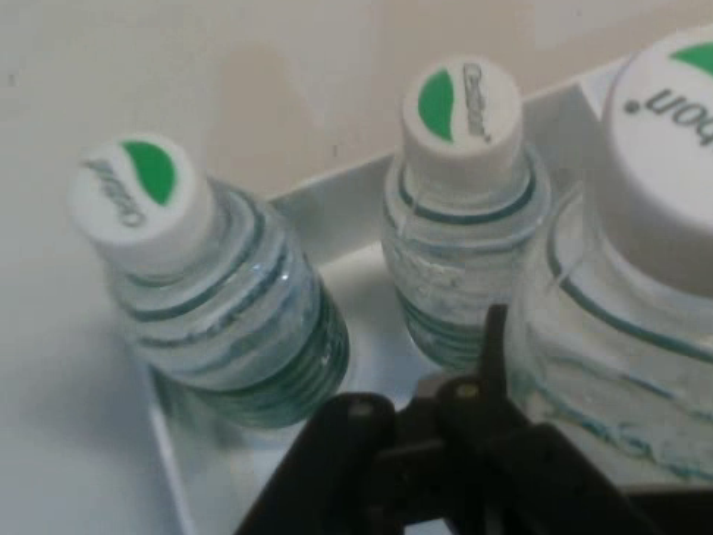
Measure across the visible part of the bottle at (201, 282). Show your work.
Actual size ≈ 5.7 cm
Endpoints: (122, 328), (291, 232)
Apparent size = √((291 − 122)² + (328 − 232)²) = 194 px
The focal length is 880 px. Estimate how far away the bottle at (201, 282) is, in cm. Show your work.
Distance from the camera = focal length × actual size / apparent size = 880 × 5.7 / 194 = 25.9 cm
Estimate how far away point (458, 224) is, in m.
0.258
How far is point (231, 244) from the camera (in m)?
0.255
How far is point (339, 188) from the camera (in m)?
0.365
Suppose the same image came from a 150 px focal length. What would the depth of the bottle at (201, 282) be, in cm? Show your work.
Distance from the camera = focal length × actual size / apparent size = 150 × 5.7 / 194 = 4.4 cm
